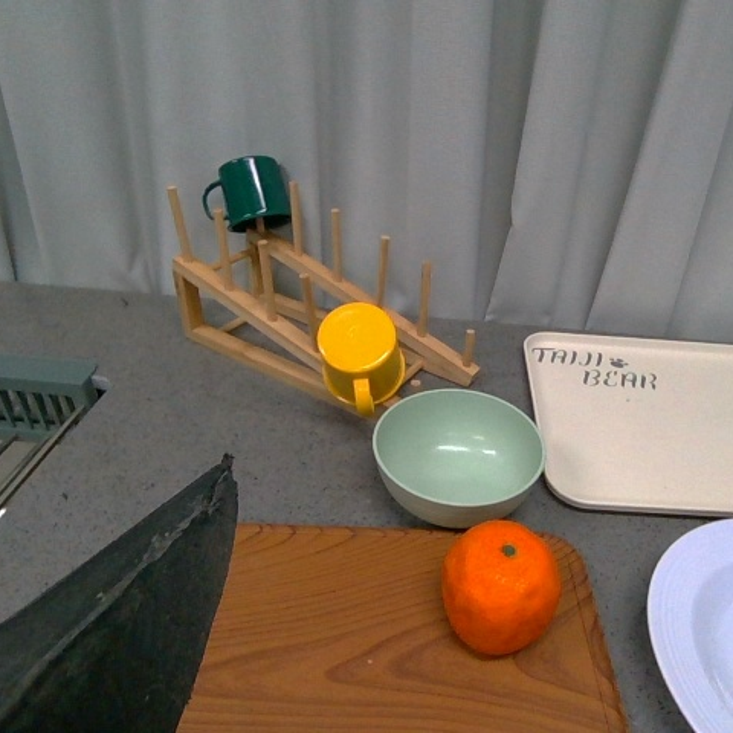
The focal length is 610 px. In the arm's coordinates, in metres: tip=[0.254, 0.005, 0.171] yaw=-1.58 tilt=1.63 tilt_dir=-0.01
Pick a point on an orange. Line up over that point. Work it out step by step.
Orange: pixel (500, 576)
Spot straight below the gripper: below the image
Gap right in the image: about 0.035 m
Gap up in the image: about 0.181 m
Image right, in the arm's axes = (cos(yaw), sin(yaw)) = (cos(-1.58), sin(-1.58)) = (-0.009, -1.000)
Image up, in the arm's axes = (-sin(yaw), cos(yaw)) = (1.000, -0.009)
Move = gap right * image right + gap up * image up = 0.035 * (-0.009, -1.000) + 0.181 * (1.000, -0.009) = (0.181, -0.037) m
Target = tip + move = (0.254, 0.005) + (0.181, -0.037) = (0.435, -0.032) m
Distance to move = sqrt(0.181^2 + (-0.037)^2) = 0.185 m
Lined up before the move (within 0.02 m)? 0.185 >= 0.02, so no
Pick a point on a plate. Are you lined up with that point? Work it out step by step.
Plate: pixel (727, 675)
Spot straight below the gripper: below the image
Gap right in the image: about 0.184 m
Gap up in the image: about 0.173 m
Image right, in the arm's axes = (cos(yaw), sin(yaw)) = (cos(-1.58), sin(-1.58)) = (-0.009, -1.000)
Image up, in the arm's axes = (-sin(yaw), cos(yaw)) = (1.000, -0.009)
Move = gap right * image right + gap up * image up = 0.184 * (-0.009, -1.000) + 0.173 * (1.000, -0.009) = (0.171, -0.186) m
Target = tip + move = (0.254, 0.005) + (0.171, -0.186) = (0.425, -0.181) m
Distance to move = sqrt(0.171^2 + (-0.186)^2) = 0.253 m
Lined up (within 0.02 m)? 0.253 >= 0.02, so no
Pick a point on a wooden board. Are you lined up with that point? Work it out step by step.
Wooden board: pixel (333, 637)
Spot straight below the gripper: below the image
Gap right in the image: about -0.065 m
Gap up in the image: about 0.188 m
Image right, in the arm's axes = (cos(yaw), sin(yaw)) = (cos(-1.58), sin(-1.58)) = (-0.009, -1.000)
Image up, in the arm's axes = (-sin(yaw), cos(yaw)) = (1.000, -0.009)
Move = gap right * image right + gap up * image up = -0.065 * (-0.009, -1.000) + 0.188 * (1.000, -0.009) = (0.189, 0.063) m
Target = tip + move = (0.254, 0.005) + (0.189, 0.063) = (0.443, 0.068) m
Distance to move = sqrt(0.189^2 + 0.063^2) = 0.199 m
Lined up (within 0.02 m)? 0.199 >= 0.02, so no
